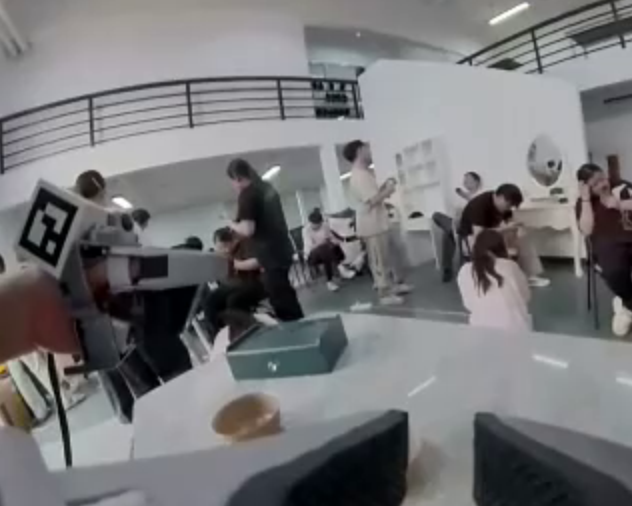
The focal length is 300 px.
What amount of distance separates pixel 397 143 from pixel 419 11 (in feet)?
14.17

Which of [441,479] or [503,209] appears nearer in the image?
[441,479]

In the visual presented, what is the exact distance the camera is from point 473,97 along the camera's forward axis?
11.098 feet

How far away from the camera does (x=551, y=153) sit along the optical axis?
258.0 centimetres

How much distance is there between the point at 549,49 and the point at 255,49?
531.7 centimetres

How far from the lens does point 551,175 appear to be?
263.3 centimetres

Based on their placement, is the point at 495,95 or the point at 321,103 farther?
the point at 321,103

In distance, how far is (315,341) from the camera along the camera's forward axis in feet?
2.11

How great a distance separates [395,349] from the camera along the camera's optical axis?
647 mm

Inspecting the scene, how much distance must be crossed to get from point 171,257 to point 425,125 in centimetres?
480.1

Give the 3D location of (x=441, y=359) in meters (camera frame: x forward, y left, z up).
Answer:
(0.539, -0.235, -0.213)

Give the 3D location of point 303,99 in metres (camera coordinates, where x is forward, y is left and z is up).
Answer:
(5.543, 0.375, 2.833)

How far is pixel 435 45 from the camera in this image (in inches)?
249.01

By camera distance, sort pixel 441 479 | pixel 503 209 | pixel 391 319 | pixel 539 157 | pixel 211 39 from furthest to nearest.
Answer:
1. pixel 211 39
2. pixel 539 157
3. pixel 503 209
4. pixel 391 319
5. pixel 441 479

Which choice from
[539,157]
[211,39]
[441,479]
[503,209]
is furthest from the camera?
[211,39]

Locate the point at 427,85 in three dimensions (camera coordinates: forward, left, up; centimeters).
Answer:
(407.8, -150.7, 260.8)

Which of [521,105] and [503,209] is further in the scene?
[521,105]

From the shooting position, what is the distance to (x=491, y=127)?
10.652ft

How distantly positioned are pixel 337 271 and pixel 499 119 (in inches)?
125.29

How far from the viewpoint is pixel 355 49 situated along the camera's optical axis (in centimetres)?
655.3

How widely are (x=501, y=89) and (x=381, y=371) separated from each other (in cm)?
391.1

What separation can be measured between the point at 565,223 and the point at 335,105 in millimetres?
5049

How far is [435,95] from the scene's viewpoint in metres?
3.98
